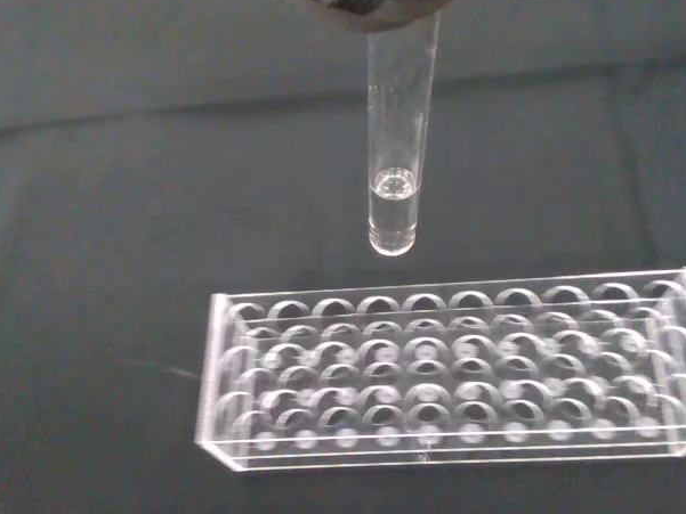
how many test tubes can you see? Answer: there's just one test tube.
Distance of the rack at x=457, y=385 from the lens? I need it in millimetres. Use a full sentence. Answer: The rack at x=457, y=385 appears at a camera distance of 410 mm.
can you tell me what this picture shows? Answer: a clear test tube with some clear liquid in it is held above a transparent rack full of holes, against a dark cloth-like background.
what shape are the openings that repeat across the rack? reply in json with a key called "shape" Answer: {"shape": "round"}
